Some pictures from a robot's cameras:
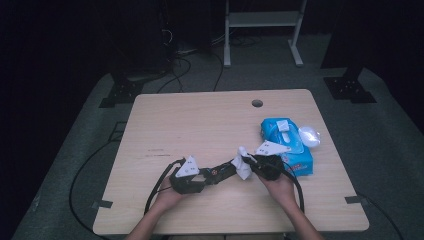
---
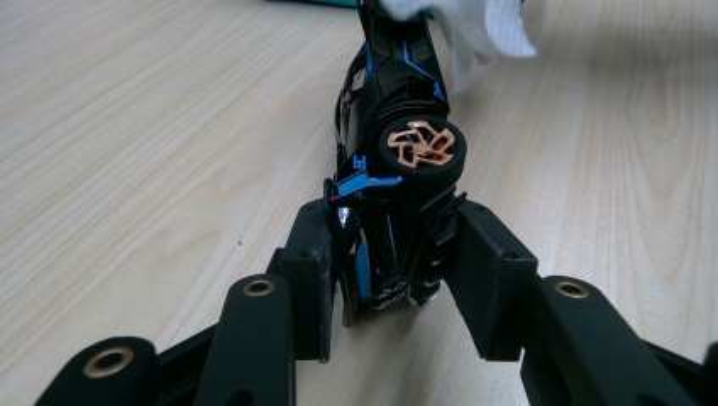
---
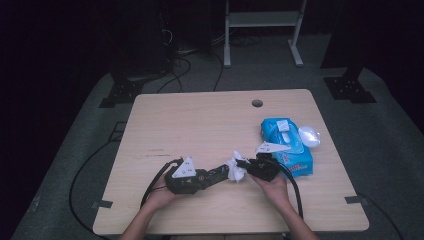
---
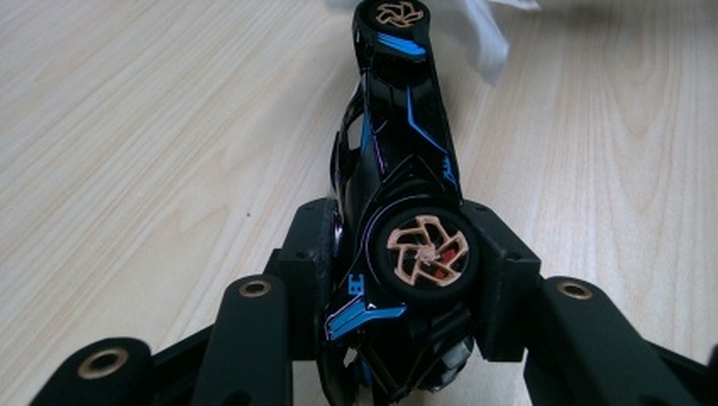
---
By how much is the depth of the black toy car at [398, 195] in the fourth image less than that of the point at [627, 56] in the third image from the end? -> 14.1 cm
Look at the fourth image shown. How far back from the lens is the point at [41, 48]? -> 26.4 cm
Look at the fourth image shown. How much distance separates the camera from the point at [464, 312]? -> 7.5 cm
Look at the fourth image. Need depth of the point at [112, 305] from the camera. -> 14.7 cm
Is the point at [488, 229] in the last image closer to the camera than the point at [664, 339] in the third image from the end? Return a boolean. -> True
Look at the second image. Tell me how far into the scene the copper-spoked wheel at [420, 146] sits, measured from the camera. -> 7.6 cm
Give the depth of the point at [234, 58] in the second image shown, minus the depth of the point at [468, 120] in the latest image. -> 5.9 cm
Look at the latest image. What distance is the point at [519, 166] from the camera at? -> 16.5 cm
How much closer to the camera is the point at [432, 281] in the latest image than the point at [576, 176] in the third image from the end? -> 9.3 cm
